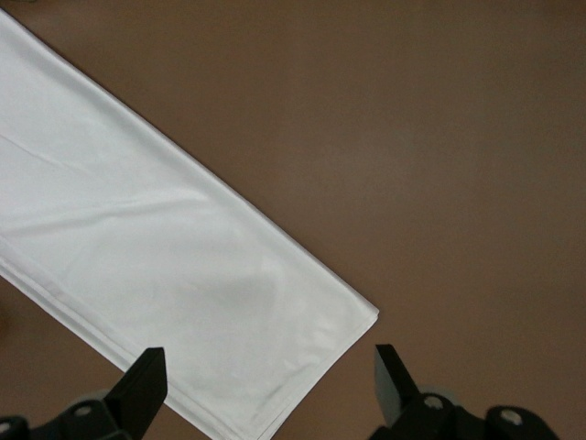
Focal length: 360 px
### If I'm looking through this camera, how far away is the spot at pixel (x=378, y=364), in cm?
14.0 cm

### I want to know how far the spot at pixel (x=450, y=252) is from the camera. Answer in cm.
48.1 cm

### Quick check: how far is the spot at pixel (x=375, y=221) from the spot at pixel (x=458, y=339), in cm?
20.2 cm

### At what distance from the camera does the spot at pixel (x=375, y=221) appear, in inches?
19.1 in

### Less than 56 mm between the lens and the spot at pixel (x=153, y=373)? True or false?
false

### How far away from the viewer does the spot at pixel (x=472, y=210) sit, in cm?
47.6 cm

